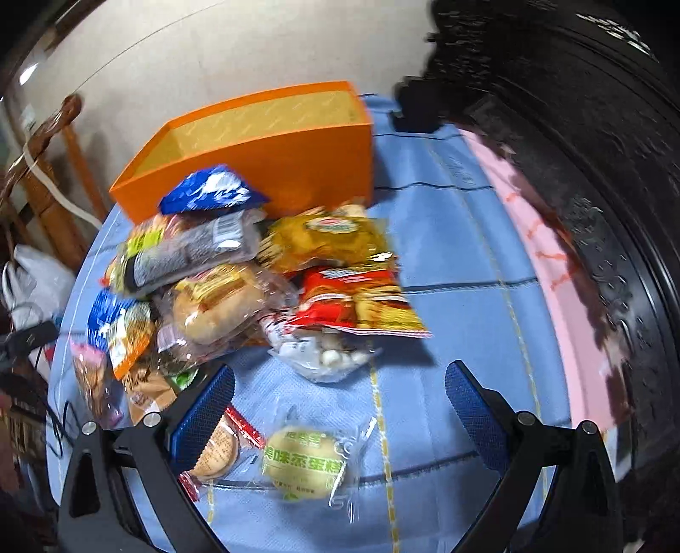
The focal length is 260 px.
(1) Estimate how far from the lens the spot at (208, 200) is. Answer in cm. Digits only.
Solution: 20.0
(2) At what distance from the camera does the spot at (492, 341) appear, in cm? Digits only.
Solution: 22.0
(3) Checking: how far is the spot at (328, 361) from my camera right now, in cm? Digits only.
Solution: 17.8
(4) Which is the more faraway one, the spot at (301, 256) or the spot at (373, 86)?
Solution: spot at (373, 86)
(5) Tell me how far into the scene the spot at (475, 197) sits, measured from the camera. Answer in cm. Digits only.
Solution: 32.5
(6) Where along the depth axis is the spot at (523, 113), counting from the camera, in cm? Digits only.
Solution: 27.9
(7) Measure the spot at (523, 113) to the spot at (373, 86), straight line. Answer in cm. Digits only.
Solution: 30.8
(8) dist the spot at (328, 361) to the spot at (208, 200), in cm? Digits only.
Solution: 17.0
